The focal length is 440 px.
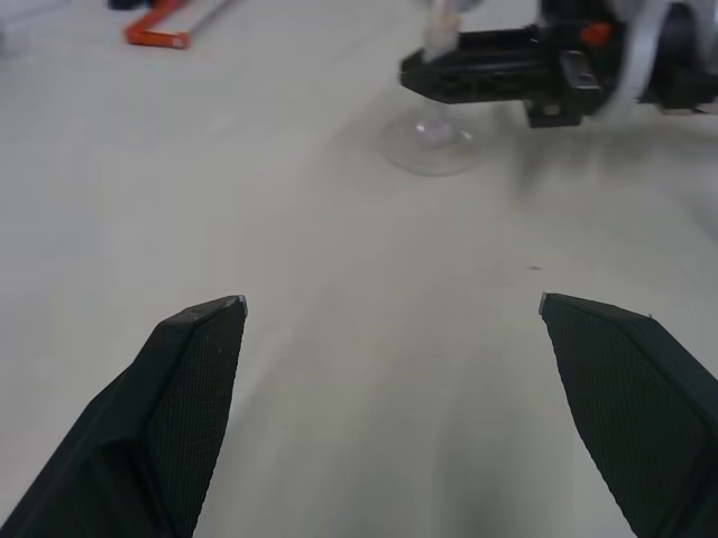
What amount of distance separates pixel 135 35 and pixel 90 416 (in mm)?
465

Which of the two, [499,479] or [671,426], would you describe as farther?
[499,479]

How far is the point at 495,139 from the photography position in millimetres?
296

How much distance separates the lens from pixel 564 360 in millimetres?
94

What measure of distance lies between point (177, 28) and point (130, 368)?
469 millimetres

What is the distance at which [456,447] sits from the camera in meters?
0.151

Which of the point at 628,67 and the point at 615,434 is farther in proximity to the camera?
the point at 628,67

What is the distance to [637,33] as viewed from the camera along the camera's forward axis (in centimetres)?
19.3

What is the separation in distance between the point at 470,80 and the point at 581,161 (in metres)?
0.107

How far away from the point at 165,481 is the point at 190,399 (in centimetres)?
1.2

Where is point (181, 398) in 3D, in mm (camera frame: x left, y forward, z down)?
(27, 67, 20)

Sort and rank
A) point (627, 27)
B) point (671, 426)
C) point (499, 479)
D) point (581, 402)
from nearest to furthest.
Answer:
point (671, 426), point (581, 402), point (499, 479), point (627, 27)

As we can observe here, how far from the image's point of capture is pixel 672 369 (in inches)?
2.55

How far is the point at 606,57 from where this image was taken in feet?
0.662

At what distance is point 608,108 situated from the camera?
0.211 meters

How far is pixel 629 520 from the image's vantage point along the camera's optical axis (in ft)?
0.234

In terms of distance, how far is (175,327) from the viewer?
2.99 inches

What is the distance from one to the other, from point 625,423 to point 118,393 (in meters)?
0.080

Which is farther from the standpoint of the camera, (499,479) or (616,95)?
(616,95)

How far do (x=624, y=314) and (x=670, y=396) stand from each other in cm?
2.1

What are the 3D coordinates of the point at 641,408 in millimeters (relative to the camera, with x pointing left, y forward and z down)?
(-45, 69, 22)

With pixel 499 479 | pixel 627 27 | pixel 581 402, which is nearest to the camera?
pixel 581 402

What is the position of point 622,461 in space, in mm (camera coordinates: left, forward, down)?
(-45, 73, 32)
